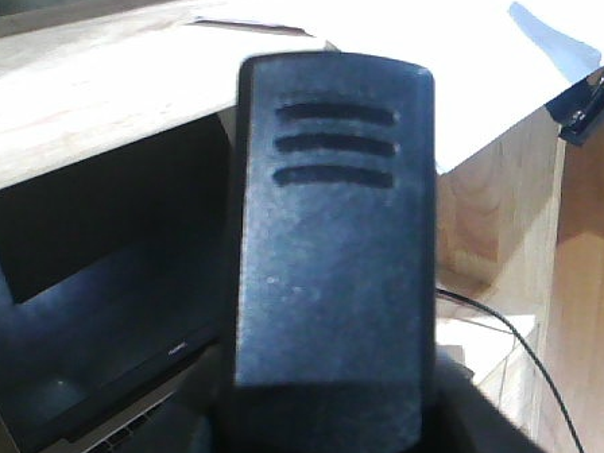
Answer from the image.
need distance the stapler at (332, 237) to pixel (592, 104)
Answer in a sentence. -> That's roughly 0.375 meters.
So how far away from us is pixel (592, 104) in this picture? Tell me briefly. -> 0.417 meters or so.
Would the stapler at (332, 237) be more than 0.04 meters from the camera in this shot? Return a boolean. -> true
Tell me if pixel (403, 19) is beyond 0.81 meters from the camera. Return a boolean. -> false
